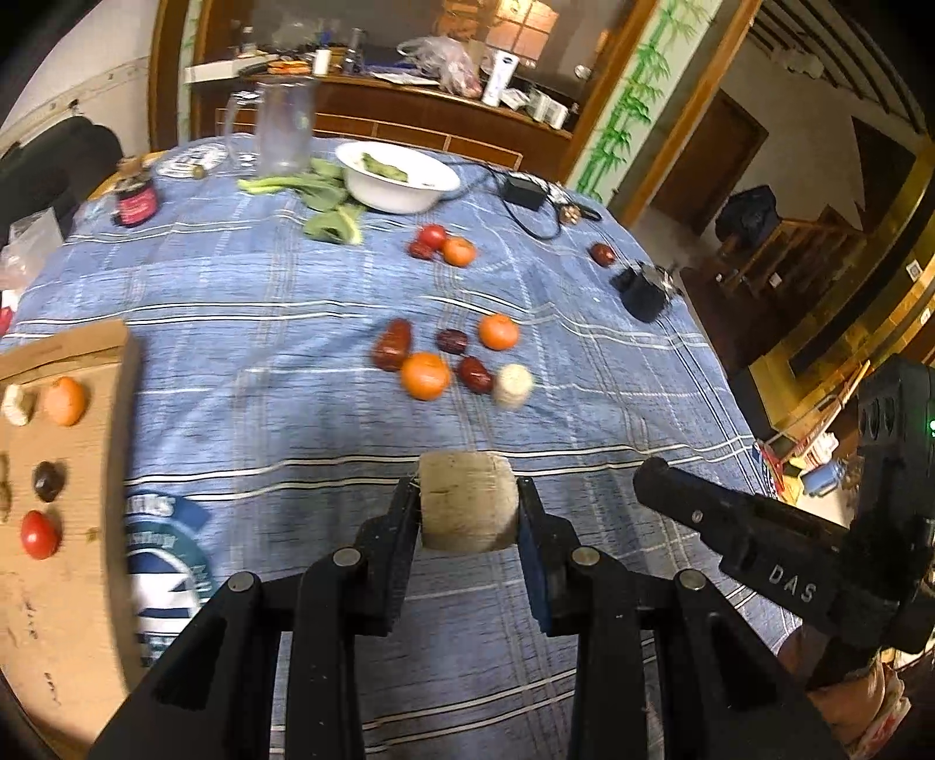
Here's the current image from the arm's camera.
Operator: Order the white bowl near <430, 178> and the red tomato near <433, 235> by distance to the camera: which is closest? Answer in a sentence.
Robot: Measured from the camera, the closer of the white bowl near <430, 178> and the red tomato near <433, 235> is the red tomato.
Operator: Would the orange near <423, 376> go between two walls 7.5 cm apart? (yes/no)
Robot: yes
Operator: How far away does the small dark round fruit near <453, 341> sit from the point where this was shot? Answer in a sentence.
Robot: The scene depth at the small dark round fruit near <453, 341> is 27.7 cm.
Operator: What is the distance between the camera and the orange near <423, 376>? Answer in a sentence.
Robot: The estimated depth of the orange near <423, 376> from the camera is 23.7 cm.
